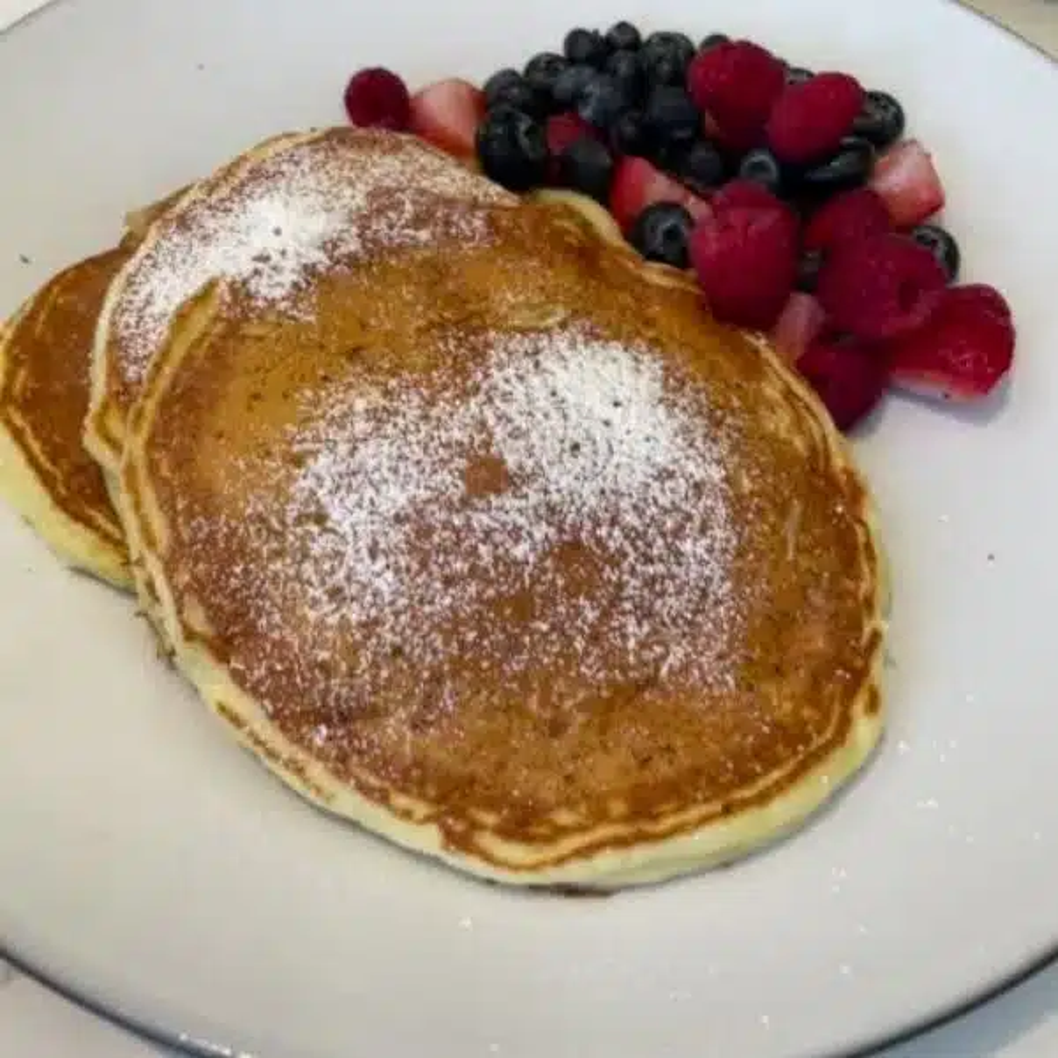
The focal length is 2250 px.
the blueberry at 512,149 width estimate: 1.7 cm
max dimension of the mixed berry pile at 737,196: 13.3 cm
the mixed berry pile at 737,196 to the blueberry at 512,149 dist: 4.7 cm
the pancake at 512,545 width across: 13.0 cm
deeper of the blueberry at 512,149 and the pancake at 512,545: the blueberry
